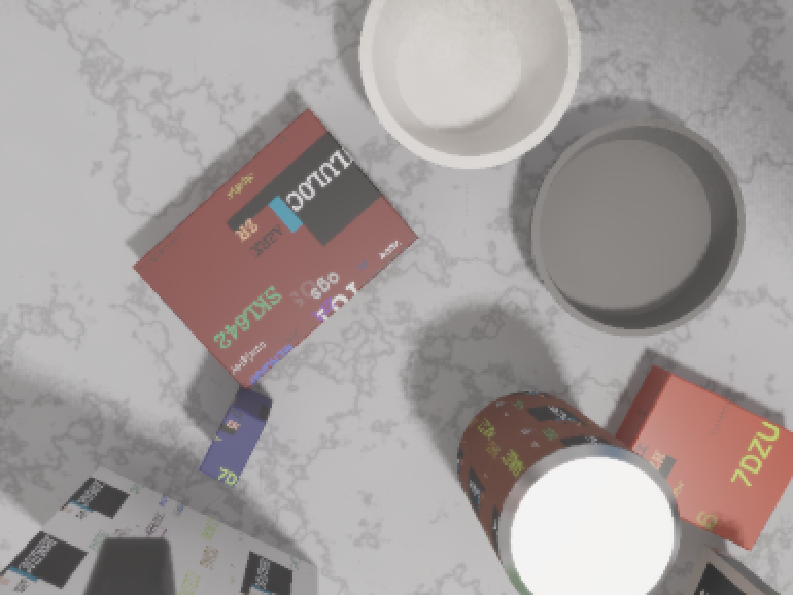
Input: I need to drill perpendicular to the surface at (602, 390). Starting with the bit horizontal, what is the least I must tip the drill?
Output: 90 degrees.
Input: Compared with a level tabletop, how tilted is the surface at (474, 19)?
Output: 0 degrees.
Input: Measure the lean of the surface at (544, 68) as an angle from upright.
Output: 21 degrees.
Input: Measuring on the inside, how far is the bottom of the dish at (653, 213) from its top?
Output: 2.1cm.
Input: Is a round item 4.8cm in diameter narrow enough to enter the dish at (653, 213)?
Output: Yes.
